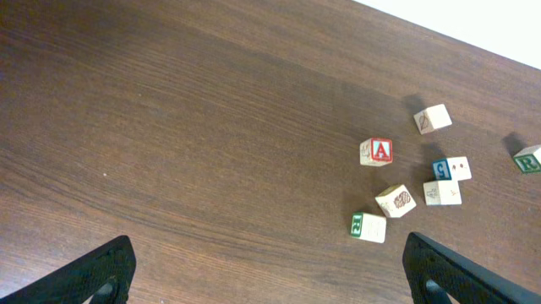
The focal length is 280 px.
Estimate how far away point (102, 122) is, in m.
0.339
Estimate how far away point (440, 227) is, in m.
0.375
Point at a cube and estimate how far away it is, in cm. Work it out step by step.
Pixel: (433, 118)
Endpoints: (428, 108), (436, 129)
Size in the image = sqrt((436 - 428)**2 + (129 - 108)**2) = 22 px
Actual size ~ 3.2 cm
Depth = focal length * actual size / size in the image = 280 * 3.2 / 22 = 40.7 cm
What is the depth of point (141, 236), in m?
0.314
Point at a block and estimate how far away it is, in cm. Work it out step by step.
Pixel: (395, 201)
Endpoints: (383, 210), (408, 193)
Size in the image = sqrt((408 - 383)**2 + (210 - 193)**2) = 30 px
Actual size ~ 3.8 cm
Depth = focal length * actual size / size in the image = 280 * 3.8 / 30 = 35.5 cm
